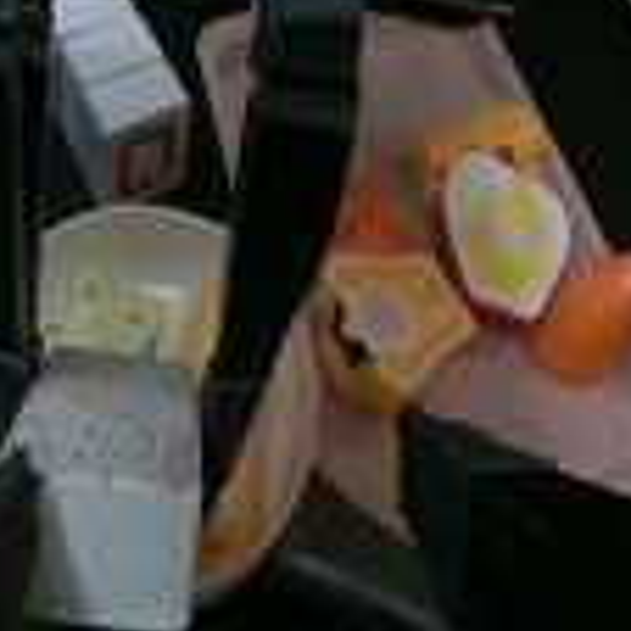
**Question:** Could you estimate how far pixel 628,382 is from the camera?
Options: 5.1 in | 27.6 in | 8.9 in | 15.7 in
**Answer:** 15.7 in

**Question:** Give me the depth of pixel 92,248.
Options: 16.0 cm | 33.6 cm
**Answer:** 33.6 cm

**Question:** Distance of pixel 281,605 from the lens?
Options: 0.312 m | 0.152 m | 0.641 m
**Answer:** 0.312 m

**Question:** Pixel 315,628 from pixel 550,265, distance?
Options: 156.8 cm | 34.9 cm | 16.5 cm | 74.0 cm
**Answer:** 16.5 cm

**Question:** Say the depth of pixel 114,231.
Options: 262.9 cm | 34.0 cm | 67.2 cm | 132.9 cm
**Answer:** 34.0 cm

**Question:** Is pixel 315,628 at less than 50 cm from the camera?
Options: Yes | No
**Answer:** Yes

